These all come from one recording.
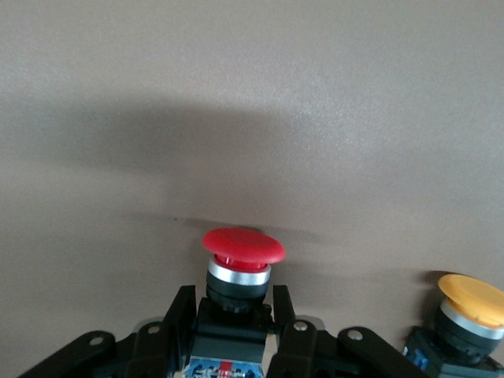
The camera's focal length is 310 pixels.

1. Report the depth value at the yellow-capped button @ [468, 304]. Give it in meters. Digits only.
0.150
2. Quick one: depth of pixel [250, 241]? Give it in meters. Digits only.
0.144
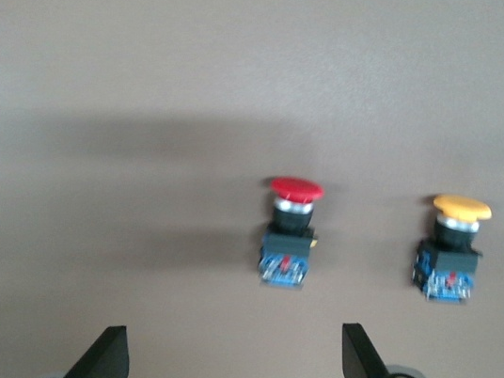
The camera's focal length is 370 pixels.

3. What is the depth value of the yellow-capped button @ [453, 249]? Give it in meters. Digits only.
0.266
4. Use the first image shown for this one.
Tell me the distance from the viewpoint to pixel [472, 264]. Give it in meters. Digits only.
0.170
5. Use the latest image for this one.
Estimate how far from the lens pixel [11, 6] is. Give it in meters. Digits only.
0.253
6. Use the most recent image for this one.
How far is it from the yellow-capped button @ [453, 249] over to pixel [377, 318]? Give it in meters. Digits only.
0.087
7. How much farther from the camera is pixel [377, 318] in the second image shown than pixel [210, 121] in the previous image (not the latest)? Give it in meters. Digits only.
0.155
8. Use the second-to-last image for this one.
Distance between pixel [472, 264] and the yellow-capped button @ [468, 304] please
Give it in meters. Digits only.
0.030
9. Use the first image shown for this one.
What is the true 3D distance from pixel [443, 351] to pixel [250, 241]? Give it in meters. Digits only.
0.119
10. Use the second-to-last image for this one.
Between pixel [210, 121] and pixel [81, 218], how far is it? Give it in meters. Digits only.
0.084
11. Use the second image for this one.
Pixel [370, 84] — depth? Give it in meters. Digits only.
0.265
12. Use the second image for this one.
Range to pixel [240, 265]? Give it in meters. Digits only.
0.294
